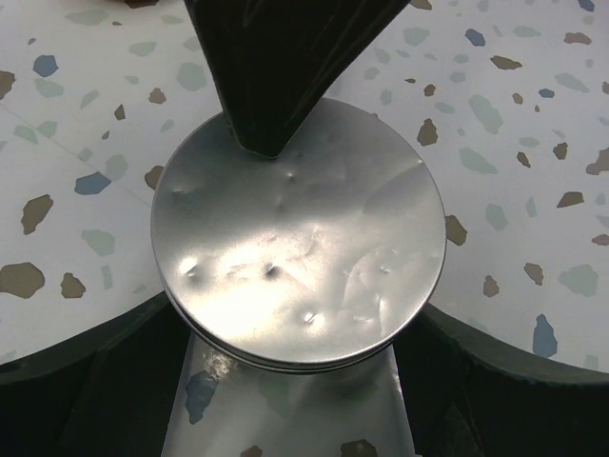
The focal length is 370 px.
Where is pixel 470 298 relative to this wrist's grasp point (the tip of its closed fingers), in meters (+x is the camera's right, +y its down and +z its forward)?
(0.080, 0.006, 0.017)

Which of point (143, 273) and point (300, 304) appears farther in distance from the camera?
point (143, 273)

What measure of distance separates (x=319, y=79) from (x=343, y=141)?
26 mm

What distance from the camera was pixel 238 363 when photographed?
146 mm

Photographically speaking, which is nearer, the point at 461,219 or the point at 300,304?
the point at 300,304

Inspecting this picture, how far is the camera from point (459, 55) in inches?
8.99

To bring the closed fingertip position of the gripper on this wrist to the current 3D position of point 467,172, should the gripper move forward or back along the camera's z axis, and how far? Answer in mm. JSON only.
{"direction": "forward", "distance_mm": 45}

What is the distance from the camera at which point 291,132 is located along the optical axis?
99 mm

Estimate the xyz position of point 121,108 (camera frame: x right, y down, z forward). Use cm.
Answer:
(-9.8, -6.4, 18.9)

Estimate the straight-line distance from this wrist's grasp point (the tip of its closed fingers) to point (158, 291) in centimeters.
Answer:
5.6

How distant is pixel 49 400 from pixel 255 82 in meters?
0.07

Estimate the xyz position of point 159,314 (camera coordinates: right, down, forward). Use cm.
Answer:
(-4.5, 2.5, 11.1)

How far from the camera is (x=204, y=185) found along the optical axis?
101 millimetres

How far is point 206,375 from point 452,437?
9.4 centimetres

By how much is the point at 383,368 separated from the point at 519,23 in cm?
24.4

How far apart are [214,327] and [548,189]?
187 millimetres

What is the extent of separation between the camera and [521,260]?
17.5cm

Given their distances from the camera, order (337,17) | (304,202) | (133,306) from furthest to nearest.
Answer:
1. (133,306)
2. (304,202)
3. (337,17)

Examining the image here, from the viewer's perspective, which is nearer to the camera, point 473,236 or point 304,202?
point 304,202

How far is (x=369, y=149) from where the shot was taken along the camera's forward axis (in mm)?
111

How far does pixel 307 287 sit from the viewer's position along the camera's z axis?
0.304ft

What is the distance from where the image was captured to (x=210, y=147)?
0.11 meters

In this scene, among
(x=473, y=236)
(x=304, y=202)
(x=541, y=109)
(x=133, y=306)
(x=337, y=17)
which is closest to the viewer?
(x=337, y=17)

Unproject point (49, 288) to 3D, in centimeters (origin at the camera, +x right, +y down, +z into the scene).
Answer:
(-10.7, 2.3, 15.1)

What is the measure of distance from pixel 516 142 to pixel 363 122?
133mm

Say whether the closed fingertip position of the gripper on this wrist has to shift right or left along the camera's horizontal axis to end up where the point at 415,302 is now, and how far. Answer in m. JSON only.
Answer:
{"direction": "right", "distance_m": 0.035}

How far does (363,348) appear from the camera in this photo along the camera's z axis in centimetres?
8.9
